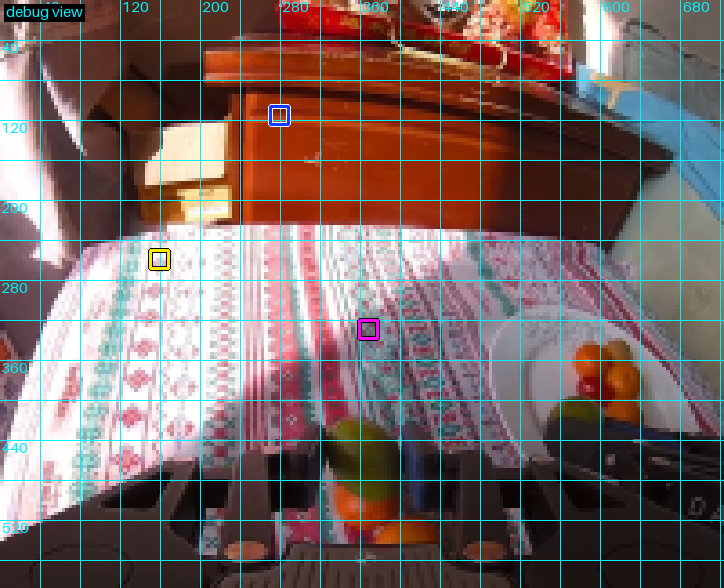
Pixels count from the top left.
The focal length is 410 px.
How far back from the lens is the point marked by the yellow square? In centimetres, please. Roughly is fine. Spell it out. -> Thirty-one centimetres.
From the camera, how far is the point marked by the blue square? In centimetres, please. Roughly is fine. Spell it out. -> Thirty-one centimetres.
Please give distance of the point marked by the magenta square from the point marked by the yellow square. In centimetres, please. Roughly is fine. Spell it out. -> Eighteen centimetres.
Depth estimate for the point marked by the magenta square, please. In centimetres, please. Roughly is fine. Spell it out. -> Twenty-nine centimetres.
